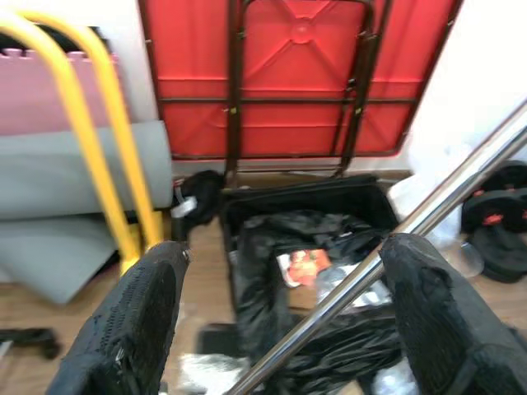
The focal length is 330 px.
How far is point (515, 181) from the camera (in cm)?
122.7
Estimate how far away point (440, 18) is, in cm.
91.1
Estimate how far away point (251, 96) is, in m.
0.982
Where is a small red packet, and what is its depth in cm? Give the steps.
Location: (300, 267)
Edges: (301, 250), (310, 285)
Size in the image = √((310 - 301)² + (285 - 250)²) = 36 px
Actual size ≈ 9.0 cm
Depth = focal length · actual size / size in the image = 330 · 9.0 / 36 = 82.5 cm
